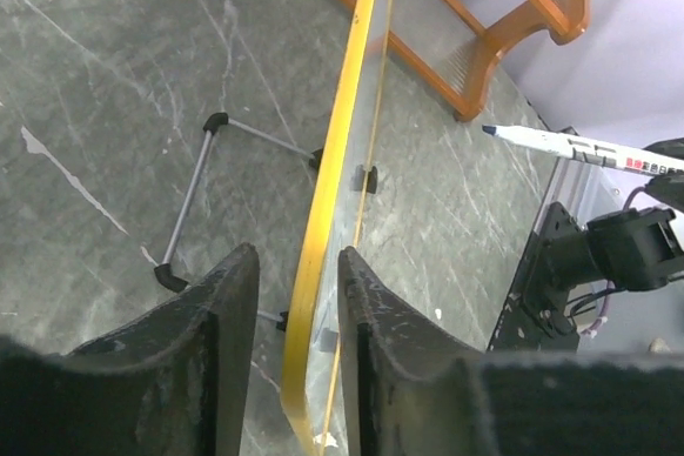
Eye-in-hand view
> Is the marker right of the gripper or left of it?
The answer is right.
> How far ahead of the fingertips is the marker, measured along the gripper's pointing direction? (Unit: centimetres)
That'd be 6.5 cm.
